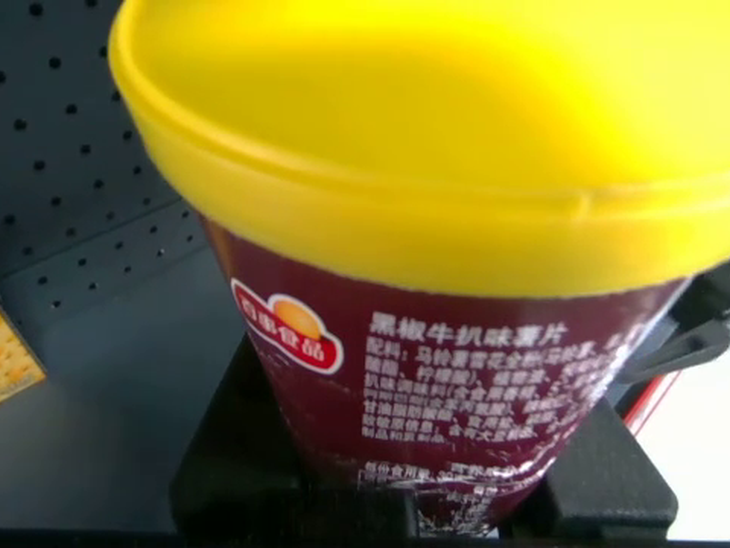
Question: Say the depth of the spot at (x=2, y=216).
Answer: 0.266 m

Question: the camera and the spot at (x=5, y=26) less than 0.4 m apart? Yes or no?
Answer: yes

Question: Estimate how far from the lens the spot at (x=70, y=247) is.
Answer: 0.307 m

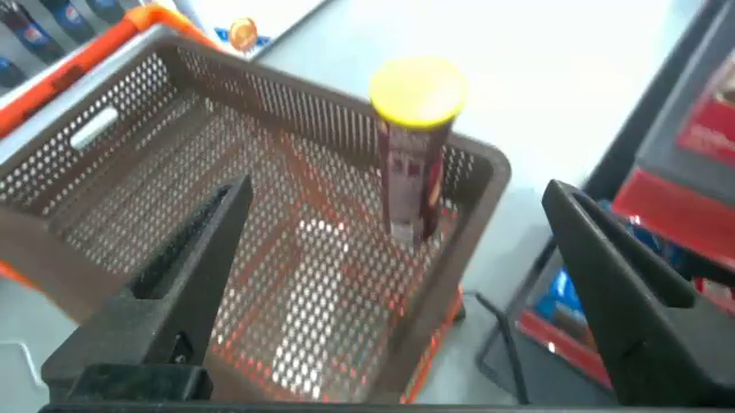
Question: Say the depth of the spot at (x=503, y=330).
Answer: 1.041 m

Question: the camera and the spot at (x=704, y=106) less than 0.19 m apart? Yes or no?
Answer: no

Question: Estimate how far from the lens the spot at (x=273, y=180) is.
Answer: 0.519 m

